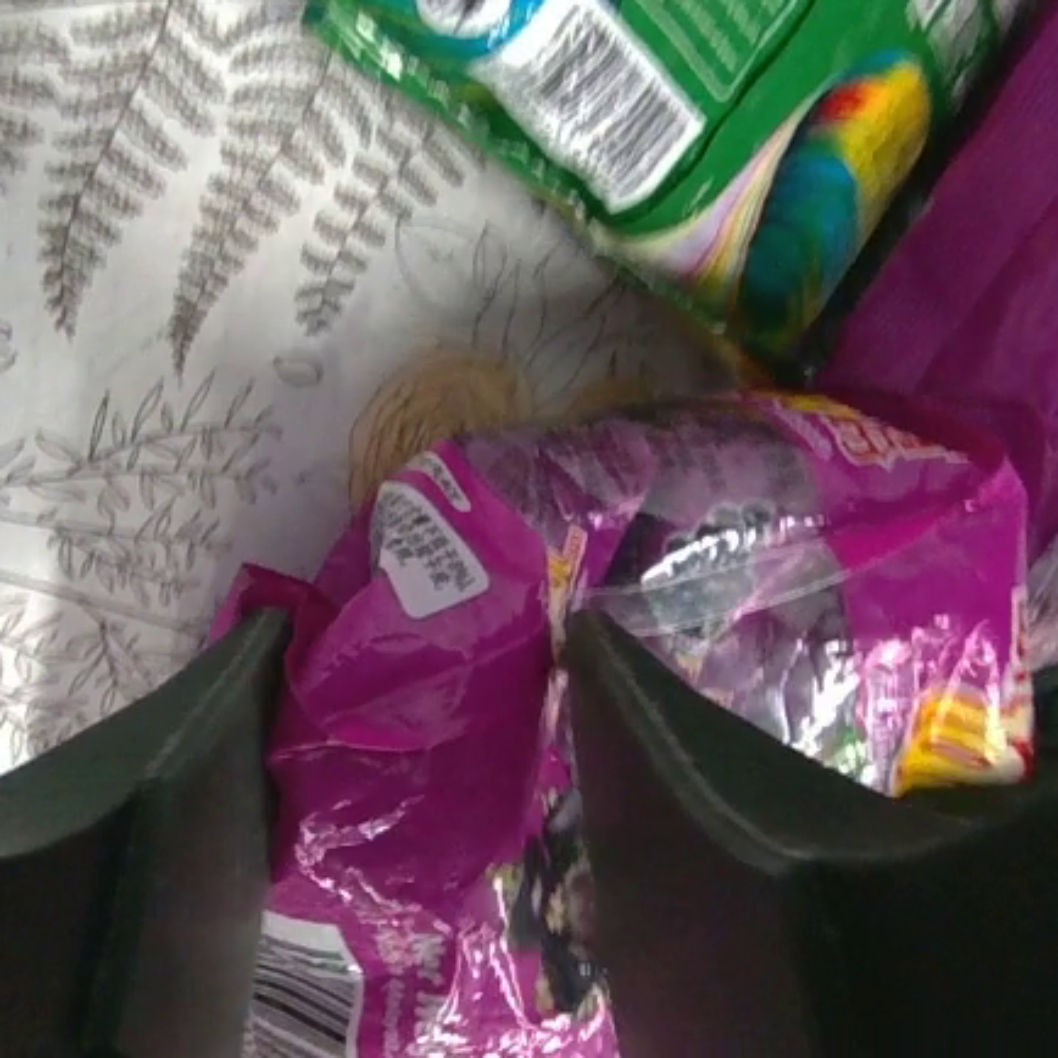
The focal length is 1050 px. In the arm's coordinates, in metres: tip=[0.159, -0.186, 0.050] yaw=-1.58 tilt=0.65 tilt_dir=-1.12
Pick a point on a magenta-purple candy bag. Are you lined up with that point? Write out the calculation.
Magenta-purple candy bag: at (791, 539)
Going straight down, the gripper lands at: (433, 616)
Offset right in the image: about 0.044 m
Offset up in the image: about 0.009 m
Image right, in the arm's axes = (cos(yaw), sin(yaw)) = (cos(-1.58), sin(-1.58)) = (-0.009, -1.000)
Image up, in the arm's axes = (-sin(yaw), cos(yaw)) = (1.000, -0.009)
Move = offset right * image right + offset up * image up = 0.044 * (-0.009, -1.000) + 0.009 * (1.000, -0.009) = (0.009, -0.044) m
New position = tip + move = (0.159, -0.186) + (0.009, -0.044) = (0.168, -0.230) m
Length of the move = sqrt(0.009^2 + (-0.044)^2) = 0.045 m
Lined up (within 0.02 m)? 0.045 >= 0.02, so no
